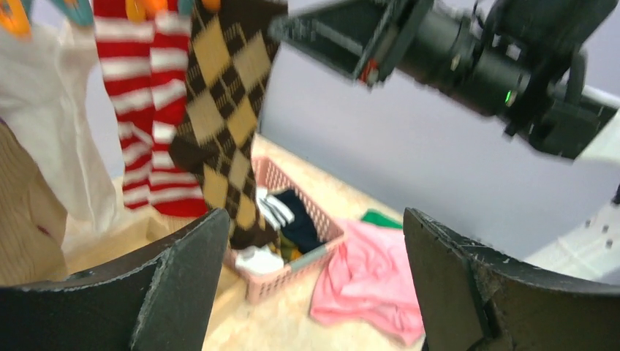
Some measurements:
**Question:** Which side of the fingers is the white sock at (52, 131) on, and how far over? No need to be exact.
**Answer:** Left by 0.26 meters

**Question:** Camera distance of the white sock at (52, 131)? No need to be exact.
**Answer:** 0.31 meters

